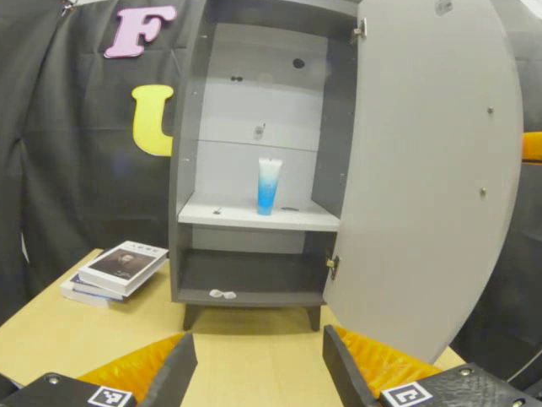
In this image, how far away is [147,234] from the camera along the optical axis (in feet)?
3.26

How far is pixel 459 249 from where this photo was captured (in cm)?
24.4

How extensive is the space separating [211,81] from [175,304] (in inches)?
30.70

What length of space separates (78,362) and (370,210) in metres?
0.72

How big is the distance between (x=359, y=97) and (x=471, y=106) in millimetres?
315

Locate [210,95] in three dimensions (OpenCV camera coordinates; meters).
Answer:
(-0.184, -0.377, 0.757)

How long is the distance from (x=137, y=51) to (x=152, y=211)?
79.2 centimetres

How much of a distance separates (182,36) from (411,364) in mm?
1296

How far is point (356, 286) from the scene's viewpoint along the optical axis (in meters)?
0.47

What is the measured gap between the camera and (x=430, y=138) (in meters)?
0.30

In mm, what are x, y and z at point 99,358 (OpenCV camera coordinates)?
(-385, 405, 425)

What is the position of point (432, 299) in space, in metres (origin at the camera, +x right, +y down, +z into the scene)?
(0.203, 0.134, 0.272)

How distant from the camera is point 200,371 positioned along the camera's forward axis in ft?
1.55

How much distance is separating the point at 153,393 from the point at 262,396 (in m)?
0.50

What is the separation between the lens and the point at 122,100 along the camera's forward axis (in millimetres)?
893

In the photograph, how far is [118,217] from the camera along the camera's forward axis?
954 millimetres

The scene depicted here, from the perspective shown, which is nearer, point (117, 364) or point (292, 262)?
point (117, 364)

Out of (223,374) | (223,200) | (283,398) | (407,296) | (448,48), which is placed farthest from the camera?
(223,200)

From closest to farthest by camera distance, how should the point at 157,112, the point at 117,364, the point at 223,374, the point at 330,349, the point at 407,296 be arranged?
the point at 117,364, the point at 330,349, the point at 407,296, the point at 223,374, the point at 157,112

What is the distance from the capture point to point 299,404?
400 millimetres

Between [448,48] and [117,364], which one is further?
[448,48]

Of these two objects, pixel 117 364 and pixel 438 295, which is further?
pixel 438 295

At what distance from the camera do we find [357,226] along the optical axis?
1.627 feet
